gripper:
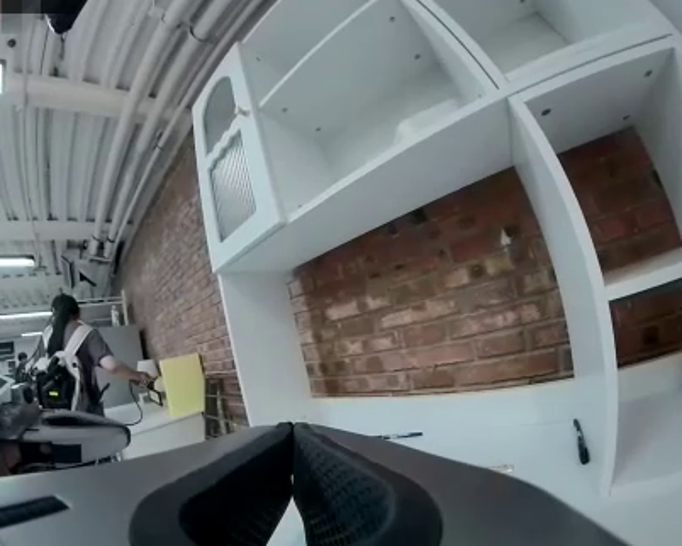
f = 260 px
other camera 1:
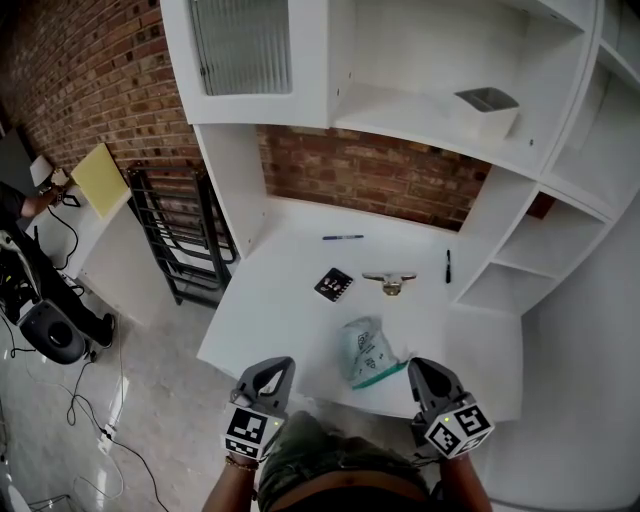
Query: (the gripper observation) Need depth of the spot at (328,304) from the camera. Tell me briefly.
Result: Somewhere near 32.3 inches.
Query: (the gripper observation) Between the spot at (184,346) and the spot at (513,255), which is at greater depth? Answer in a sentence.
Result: The spot at (184,346) lies farther out.
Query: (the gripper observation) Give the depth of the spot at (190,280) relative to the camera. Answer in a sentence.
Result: The depth is 55.3 inches.
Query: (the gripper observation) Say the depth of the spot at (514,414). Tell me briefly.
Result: About 17.2 inches from the camera.
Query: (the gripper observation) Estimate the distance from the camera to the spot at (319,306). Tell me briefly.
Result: 33.1 inches from the camera.
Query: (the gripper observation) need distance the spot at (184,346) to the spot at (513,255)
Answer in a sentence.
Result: They're about 72.1 inches apart.
